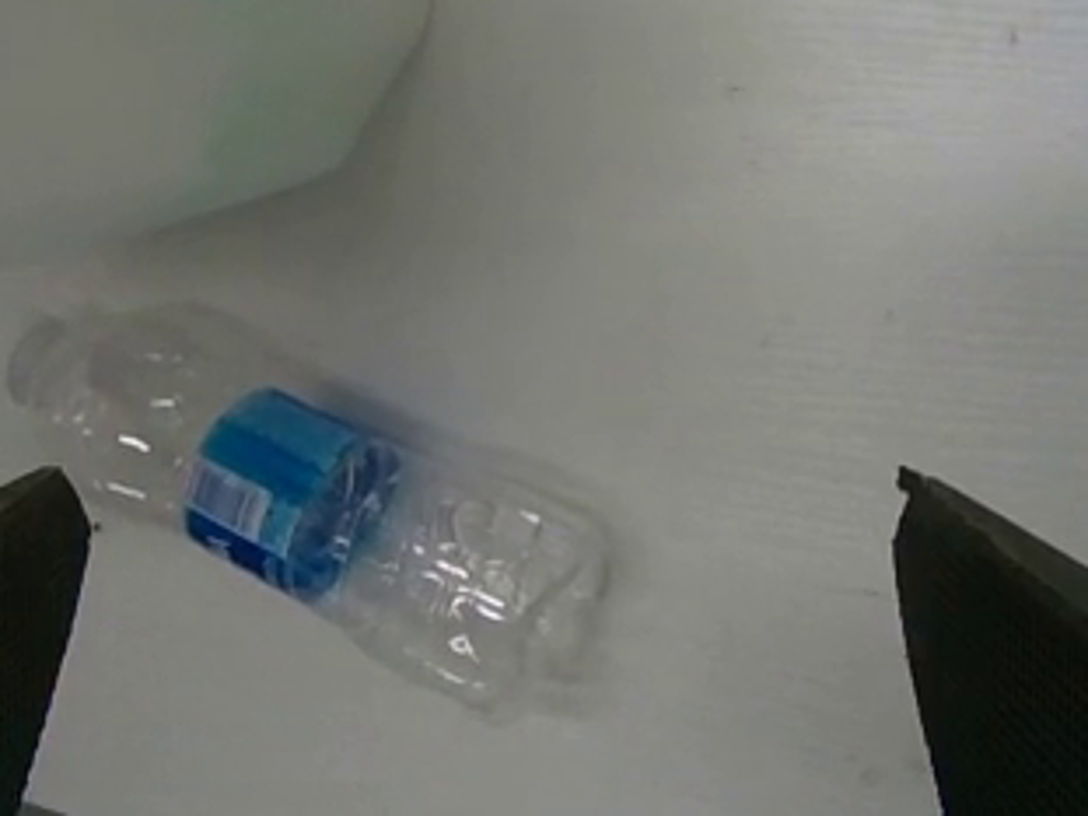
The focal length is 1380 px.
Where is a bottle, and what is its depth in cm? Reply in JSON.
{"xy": [460, 576], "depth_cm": 44.7}
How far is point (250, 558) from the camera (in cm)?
41.9
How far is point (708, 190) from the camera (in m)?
0.40
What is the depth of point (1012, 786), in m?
0.11
